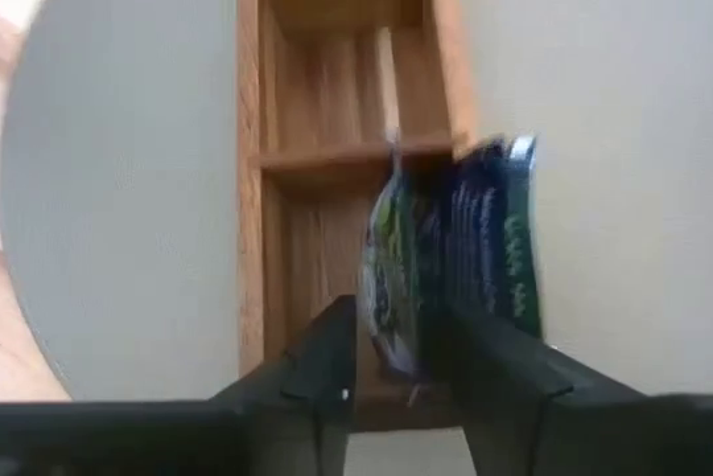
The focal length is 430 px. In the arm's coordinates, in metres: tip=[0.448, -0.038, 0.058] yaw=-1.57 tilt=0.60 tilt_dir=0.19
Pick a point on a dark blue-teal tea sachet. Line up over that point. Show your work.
Dark blue-teal tea sachet: pixel (481, 232)
Going straight down, the gripper lands at: (404, 314)
Offset right in the picture ≈ 0.020 m
Offset up in the picture ≈ 0.020 m
Picture right, in the arm's axes = (cos(yaw), sin(yaw)) = (cos(-1.57), sin(-1.57)) = (0.001, -1.000)
Picture up, in the arm's axes = (-sin(yaw), cos(yaw)) = (1.000, 0.001)
Move = offset right × picture right + offset up × picture up = 0.020 × (0.001, -1.000) + 0.020 × (1.000, 0.001) = (0.020, -0.020) m
Target = tip + move = (0.448, -0.038) + (0.020, -0.020) = (0.468, -0.058) m
Length of the move = √(0.020² + (-0.020)²) = 0.028 m
Lined up before the move (within 0.02 m)? 0.028 ≥ 0.02, so no
